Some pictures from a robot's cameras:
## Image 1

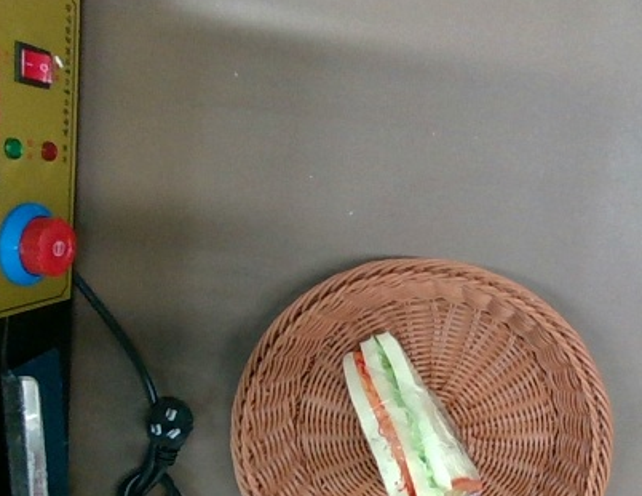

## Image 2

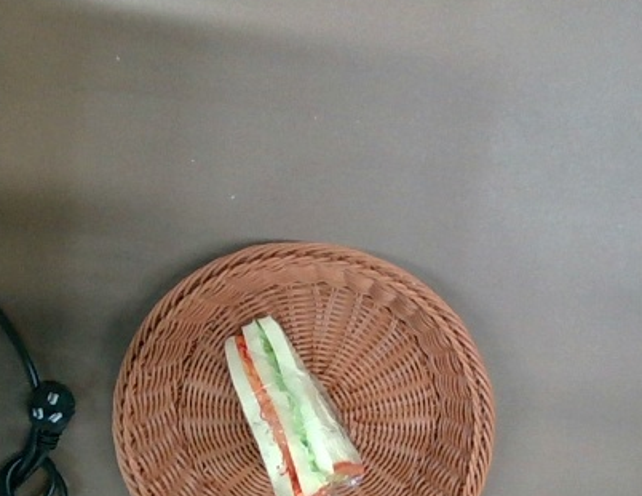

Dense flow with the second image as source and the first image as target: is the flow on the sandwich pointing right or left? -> Right
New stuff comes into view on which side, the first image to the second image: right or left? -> Right
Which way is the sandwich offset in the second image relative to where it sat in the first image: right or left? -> Left
